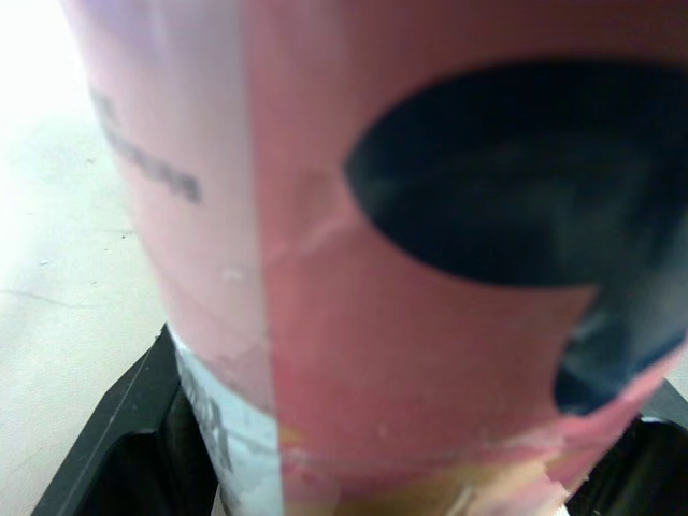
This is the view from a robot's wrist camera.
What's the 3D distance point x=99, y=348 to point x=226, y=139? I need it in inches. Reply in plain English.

The 3D distance between point x=99, y=348 and point x=226, y=139 comes to 3.4 inches.

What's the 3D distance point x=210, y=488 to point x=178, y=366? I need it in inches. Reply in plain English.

The 3D distance between point x=210, y=488 and point x=178, y=366 comes to 0.9 inches.

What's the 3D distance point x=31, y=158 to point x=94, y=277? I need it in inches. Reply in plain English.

The 3D distance between point x=31, y=158 and point x=94, y=277 comes to 3.3 inches.

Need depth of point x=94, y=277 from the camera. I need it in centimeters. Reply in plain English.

From the viewpoint of this photo, point x=94, y=277 is 12.4 centimeters away.

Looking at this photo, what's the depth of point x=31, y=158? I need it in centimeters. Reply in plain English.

The estimated depth of point x=31, y=158 from the camera is 16.9 centimeters.

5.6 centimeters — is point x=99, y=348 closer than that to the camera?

no

